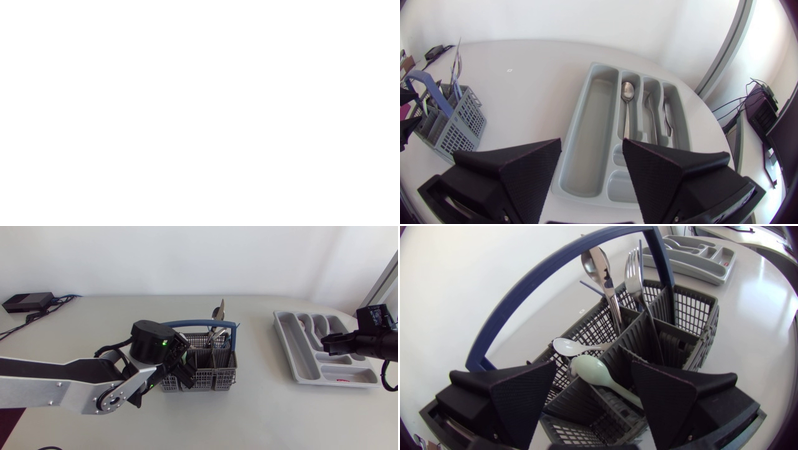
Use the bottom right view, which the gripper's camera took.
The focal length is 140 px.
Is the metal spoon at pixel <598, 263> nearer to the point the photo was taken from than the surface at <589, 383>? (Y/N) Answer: N
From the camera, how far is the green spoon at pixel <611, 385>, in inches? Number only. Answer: 5.3
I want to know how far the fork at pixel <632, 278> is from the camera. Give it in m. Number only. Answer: 0.144
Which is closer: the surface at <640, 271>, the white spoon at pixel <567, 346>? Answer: surface at <640, 271>
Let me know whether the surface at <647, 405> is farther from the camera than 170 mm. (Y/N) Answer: N
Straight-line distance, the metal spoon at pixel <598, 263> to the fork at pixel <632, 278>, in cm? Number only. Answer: 6.7
